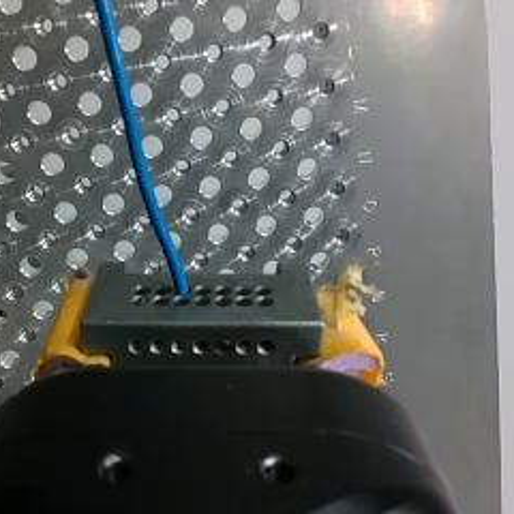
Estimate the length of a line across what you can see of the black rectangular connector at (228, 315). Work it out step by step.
Real size ≈ 4.1 cm
Edges: (84, 315), (318, 315)
Apparent size = 318 - 84 = 234 px
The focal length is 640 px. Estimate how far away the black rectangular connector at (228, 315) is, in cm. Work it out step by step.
Depth = focal length · real size / apparent size = 640 · 4.1 / 234 = 11.2 cm
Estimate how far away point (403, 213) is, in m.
0.265
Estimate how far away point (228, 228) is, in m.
0.266
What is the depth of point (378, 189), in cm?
26.2
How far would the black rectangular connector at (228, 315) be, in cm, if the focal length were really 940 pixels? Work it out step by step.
Depth = focal length · real size / apparent size = 940 · 4.1 / 234 = 16.5 cm
